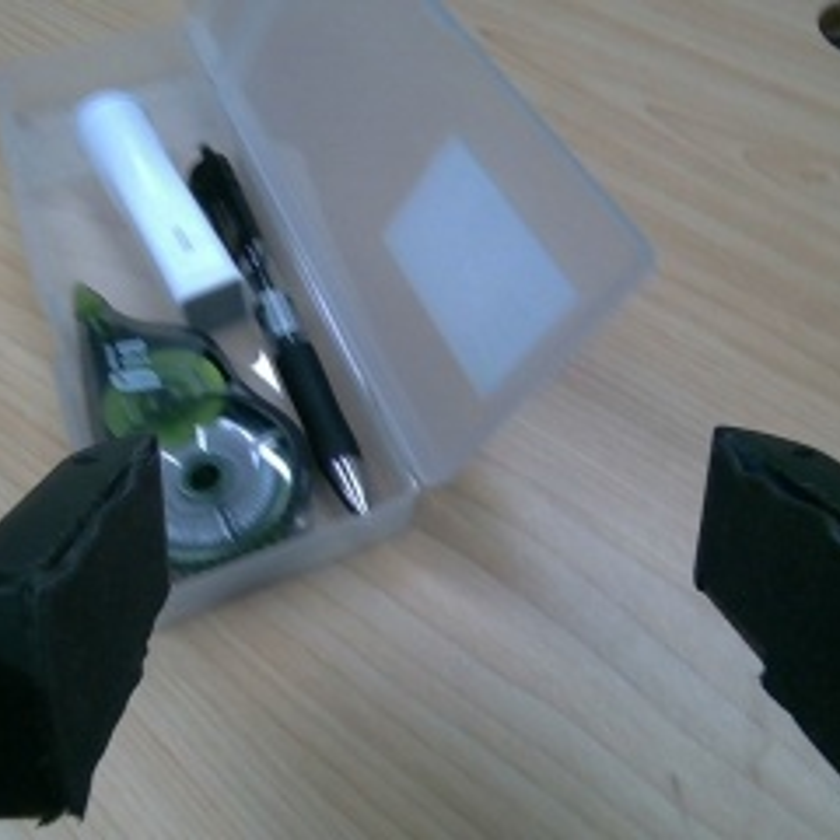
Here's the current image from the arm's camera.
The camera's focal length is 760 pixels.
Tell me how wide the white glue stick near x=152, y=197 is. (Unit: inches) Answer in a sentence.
The white glue stick near x=152, y=197 has a width of 0.7 in.
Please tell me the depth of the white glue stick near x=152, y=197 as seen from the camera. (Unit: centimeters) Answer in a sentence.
The range from the camera to the white glue stick near x=152, y=197 is 22.6 cm.
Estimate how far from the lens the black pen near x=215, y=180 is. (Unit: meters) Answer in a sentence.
Measured from the camera, the black pen near x=215, y=180 is 0.245 m away.
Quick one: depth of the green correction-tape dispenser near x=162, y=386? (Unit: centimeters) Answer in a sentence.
From where the picture was taken, the green correction-tape dispenser near x=162, y=386 is about 19.3 cm away.
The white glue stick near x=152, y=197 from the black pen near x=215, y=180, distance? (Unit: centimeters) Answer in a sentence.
The white glue stick near x=152, y=197 and the black pen near x=215, y=180 sit about 2.7 cm from each other.
